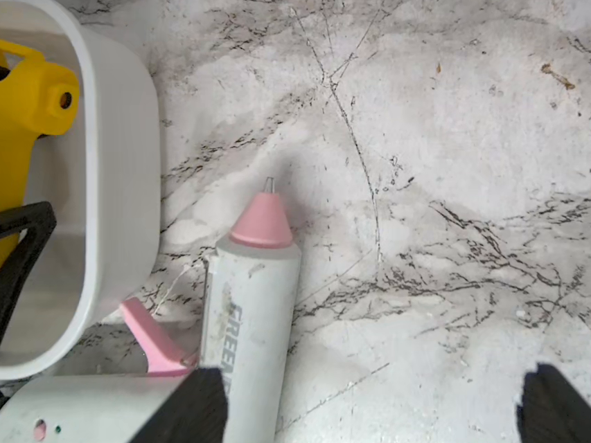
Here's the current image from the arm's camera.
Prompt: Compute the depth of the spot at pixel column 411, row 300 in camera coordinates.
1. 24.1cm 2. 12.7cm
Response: 1

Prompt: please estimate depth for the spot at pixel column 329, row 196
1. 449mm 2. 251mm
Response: 2

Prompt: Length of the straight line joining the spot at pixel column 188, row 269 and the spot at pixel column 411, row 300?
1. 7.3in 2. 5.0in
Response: 2

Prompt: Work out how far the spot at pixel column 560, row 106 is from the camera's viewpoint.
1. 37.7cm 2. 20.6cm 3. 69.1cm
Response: 2

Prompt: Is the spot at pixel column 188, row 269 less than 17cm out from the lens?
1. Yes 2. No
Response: 2

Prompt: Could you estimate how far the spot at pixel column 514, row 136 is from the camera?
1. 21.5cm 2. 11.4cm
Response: 1

